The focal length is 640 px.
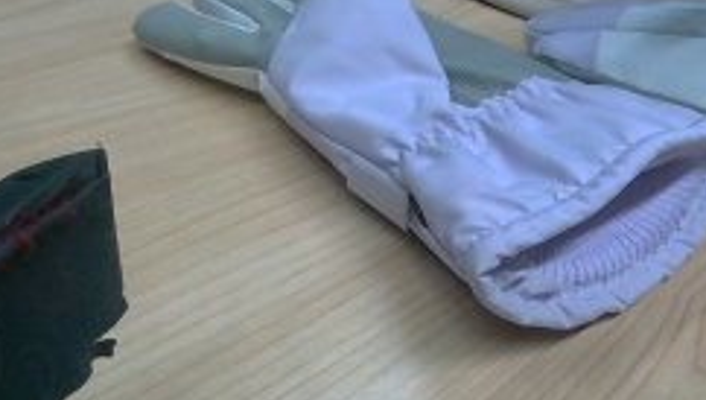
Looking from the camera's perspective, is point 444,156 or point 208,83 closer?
point 444,156

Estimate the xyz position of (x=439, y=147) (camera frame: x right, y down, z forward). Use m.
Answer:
(0.024, -0.015, 0.176)

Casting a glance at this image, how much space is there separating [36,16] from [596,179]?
30.2cm

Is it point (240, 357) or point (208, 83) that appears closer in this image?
point (240, 357)

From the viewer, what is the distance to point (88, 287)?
0.076 m

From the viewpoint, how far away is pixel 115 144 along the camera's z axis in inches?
9.25

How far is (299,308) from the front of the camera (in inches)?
6.89

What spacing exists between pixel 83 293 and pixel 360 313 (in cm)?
10.6

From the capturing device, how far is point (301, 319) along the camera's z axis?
172 mm

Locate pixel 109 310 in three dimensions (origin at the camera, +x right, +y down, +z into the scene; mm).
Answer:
(-31, 14, 82)

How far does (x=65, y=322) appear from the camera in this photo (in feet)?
0.239

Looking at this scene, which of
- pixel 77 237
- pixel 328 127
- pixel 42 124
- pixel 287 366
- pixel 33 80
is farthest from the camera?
pixel 33 80

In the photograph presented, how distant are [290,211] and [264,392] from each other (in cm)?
6.8

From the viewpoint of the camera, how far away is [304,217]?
0.206 m

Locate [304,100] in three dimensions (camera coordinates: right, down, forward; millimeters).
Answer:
(-16, -34, 216)

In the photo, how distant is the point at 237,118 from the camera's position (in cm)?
25.3

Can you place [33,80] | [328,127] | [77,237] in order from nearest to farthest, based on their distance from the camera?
[77,237], [328,127], [33,80]

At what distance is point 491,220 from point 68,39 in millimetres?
247

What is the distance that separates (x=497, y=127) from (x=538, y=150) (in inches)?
0.62

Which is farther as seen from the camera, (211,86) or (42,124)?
(211,86)

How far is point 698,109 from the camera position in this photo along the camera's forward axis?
0.727ft

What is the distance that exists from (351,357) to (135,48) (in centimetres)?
20.8

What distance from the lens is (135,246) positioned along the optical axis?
0.192 m
